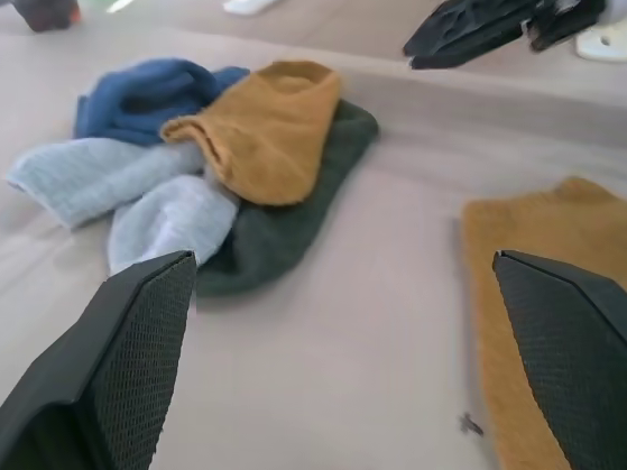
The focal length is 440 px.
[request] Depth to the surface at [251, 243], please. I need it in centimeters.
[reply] about 22.1 centimeters
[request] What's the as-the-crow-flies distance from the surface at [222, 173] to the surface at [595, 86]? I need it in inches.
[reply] about 11.7 inches
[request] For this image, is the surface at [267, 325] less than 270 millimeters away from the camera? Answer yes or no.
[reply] yes
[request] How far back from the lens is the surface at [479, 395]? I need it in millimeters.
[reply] about 170 millimeters
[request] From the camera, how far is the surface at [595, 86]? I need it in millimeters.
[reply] about 336 millimeters
